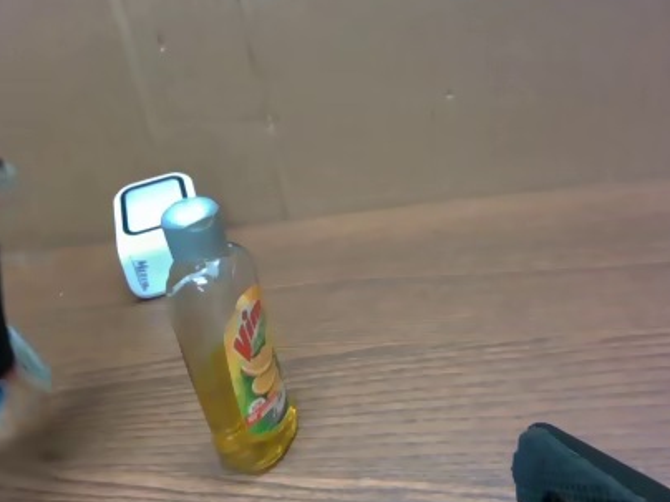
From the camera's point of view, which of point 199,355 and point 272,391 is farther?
point 272,391

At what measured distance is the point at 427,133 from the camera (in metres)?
0.59

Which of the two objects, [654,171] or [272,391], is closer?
[272,391]

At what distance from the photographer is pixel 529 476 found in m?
0.10

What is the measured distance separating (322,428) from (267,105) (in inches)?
14.94

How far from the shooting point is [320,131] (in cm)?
60.4

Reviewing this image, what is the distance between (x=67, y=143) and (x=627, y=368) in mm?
629

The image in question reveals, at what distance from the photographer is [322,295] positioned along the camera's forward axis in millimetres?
487

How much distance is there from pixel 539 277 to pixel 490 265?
43 millimetres

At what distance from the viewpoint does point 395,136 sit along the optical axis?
1.968 feet

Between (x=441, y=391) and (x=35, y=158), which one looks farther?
(x=35, y=158)

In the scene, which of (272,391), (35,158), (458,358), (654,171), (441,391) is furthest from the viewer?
(35,158)

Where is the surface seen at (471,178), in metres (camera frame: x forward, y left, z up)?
(0.613, -0.146, 0.080)

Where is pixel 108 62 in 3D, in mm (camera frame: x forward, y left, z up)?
(590, 261, 219)

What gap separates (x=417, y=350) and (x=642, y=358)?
13.7cm

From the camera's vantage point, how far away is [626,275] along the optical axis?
44.6cm

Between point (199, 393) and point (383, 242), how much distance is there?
0.986 ft

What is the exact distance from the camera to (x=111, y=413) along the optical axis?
384mm

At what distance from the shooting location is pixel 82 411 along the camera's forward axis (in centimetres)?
39.1

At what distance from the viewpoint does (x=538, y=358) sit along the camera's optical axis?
1.233ft

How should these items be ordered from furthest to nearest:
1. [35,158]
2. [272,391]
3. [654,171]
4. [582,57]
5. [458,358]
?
[35,158] → [654,171] → [582,57] → [458,358] → [272,391]

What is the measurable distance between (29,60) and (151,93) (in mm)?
160

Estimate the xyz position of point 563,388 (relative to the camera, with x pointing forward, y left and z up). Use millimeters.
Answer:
(350, -137, -84)
